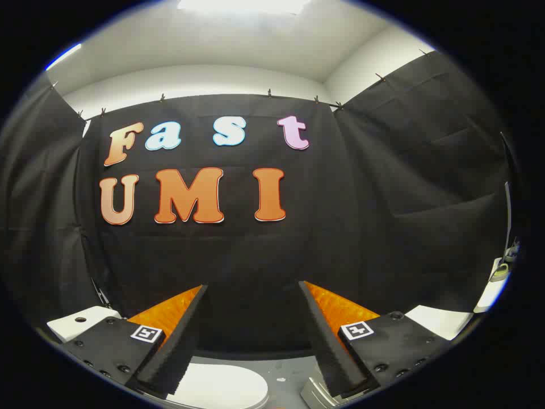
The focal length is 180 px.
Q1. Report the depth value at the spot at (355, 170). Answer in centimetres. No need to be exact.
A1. 110 centimetres

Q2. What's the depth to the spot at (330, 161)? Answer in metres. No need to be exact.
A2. 1.12 metres

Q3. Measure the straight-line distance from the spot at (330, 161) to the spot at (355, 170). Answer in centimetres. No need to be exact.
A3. 18 centimetres

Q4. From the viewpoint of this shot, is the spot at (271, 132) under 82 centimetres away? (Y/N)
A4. N

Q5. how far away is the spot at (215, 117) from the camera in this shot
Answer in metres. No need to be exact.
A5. 1.03 metres

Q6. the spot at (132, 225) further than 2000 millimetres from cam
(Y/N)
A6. N

